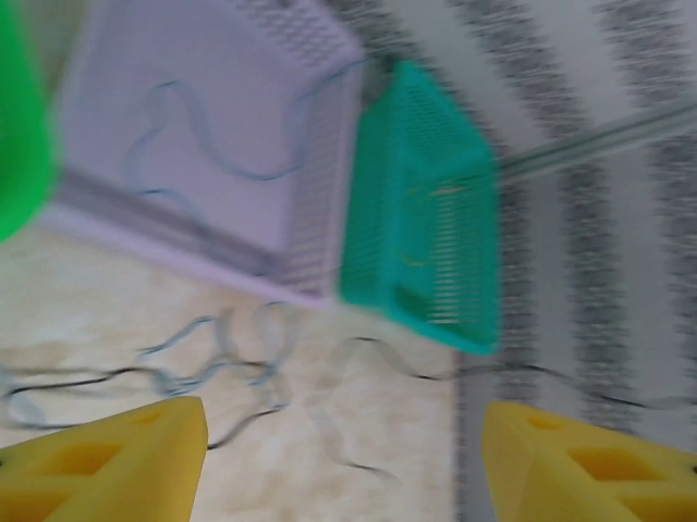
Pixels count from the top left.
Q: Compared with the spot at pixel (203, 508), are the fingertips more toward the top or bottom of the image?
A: top
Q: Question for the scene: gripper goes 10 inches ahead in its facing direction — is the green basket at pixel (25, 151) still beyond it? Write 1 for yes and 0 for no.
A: 0
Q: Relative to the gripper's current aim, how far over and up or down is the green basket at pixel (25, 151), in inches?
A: 7.1 left, then 1.0 up
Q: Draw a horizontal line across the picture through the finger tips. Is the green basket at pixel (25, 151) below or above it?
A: above
